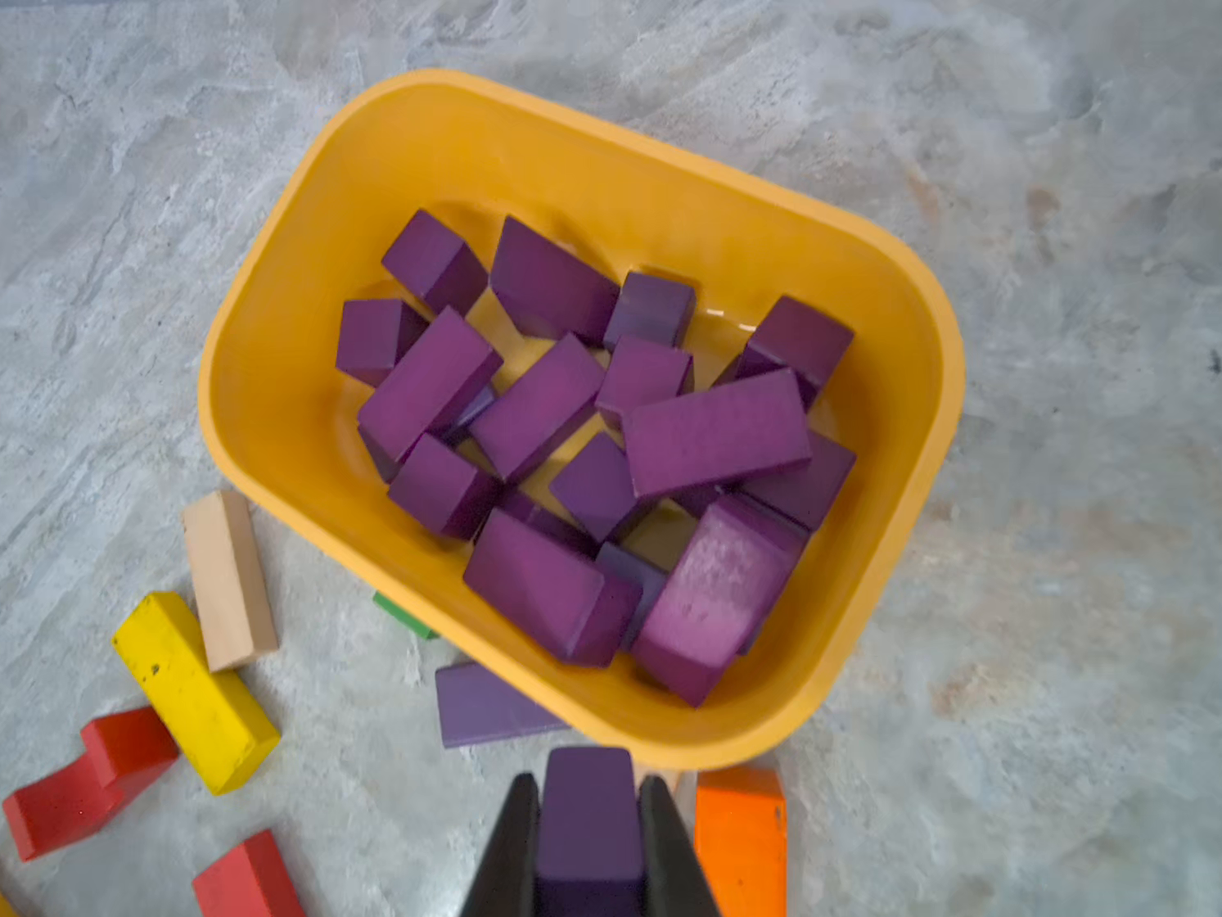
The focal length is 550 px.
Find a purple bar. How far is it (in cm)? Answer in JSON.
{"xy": [721, 435], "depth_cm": 17.9}
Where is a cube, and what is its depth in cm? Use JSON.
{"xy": [651, 370], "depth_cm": 20.2}
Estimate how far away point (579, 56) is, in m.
0.268
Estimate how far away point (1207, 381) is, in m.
0.191
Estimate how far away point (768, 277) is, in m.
0.198
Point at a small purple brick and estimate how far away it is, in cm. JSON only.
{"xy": [541, 411], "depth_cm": 21.2}
